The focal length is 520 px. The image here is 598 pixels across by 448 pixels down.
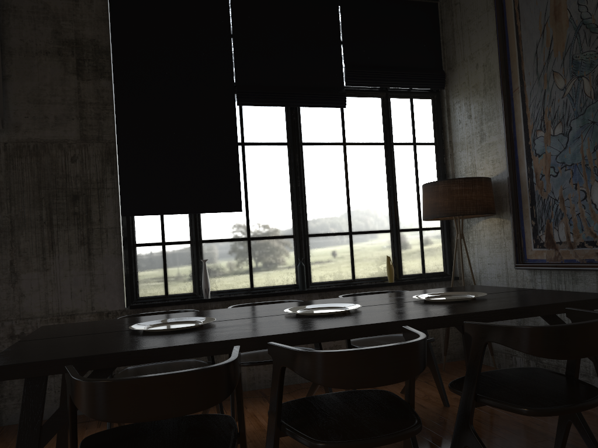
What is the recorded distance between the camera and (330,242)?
5872mm

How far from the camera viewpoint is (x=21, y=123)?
490 cm

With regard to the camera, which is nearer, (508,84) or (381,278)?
(508,84)

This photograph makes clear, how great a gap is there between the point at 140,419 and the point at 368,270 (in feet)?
14.1

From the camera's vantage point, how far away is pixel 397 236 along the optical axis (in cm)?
608

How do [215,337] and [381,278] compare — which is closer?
[215,337]

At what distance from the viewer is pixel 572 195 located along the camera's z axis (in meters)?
4.51

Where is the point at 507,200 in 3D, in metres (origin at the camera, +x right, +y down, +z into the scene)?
(2.17, -0.41, 5.39)

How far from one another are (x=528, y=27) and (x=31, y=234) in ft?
16.7

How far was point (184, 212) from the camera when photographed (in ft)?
17.5

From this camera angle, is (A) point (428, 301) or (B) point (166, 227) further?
(B) point (166, 227)

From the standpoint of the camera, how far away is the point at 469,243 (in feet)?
19.9

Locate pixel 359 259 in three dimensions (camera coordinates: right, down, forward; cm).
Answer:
(70, 21, 597)

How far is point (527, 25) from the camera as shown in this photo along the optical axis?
16.1ft

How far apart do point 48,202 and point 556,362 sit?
5.05 m

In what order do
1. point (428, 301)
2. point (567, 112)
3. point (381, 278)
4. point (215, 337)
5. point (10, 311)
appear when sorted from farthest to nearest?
point (381, 278)
point (10, 311)
point (567, 112)
point (428, 301)
point (215, 337)

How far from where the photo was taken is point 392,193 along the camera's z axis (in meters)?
6.09

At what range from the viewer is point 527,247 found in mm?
5072

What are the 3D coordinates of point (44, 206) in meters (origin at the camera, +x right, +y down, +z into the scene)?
(-2.42, -0.33, 4.93)

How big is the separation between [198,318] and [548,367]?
3.50 meters

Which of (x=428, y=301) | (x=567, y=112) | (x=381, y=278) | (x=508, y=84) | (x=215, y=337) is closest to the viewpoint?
(x=215, y=337)

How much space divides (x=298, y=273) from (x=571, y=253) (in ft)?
8.67

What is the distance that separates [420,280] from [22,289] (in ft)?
13.7
